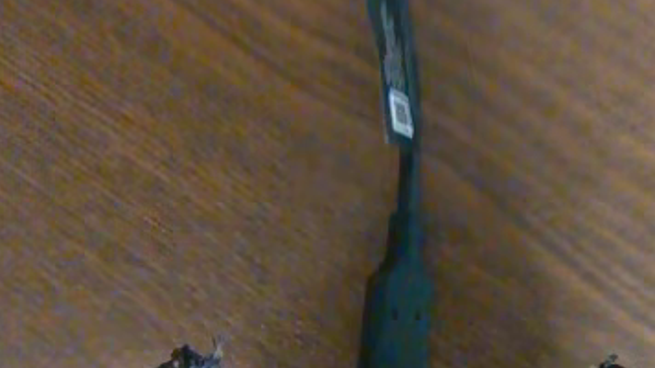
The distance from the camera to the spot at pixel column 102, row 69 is 0.143 m.
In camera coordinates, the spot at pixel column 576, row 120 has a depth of 0.121 m.
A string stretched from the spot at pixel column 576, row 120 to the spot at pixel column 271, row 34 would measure 0.070 m.
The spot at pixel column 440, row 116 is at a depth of 0.126 m.
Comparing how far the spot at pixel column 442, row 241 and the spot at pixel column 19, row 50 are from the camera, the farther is the spot at pixel column 19, row 50.
